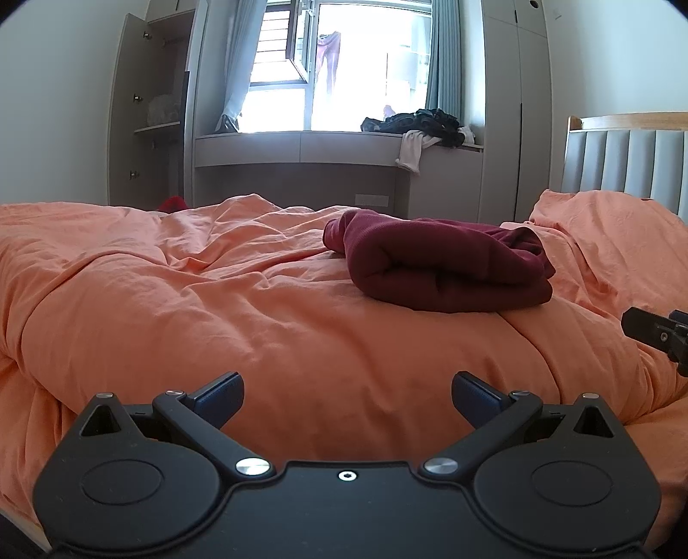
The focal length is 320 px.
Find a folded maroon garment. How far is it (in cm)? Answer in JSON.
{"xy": [439, 267], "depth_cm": 25.5}
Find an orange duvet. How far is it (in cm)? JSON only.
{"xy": [224, 310], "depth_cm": 23.8}
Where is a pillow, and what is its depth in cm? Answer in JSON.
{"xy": [611, 232], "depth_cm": 54.0}
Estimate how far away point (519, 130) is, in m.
1.705
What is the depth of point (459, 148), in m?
1.759
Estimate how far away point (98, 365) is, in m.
0.181
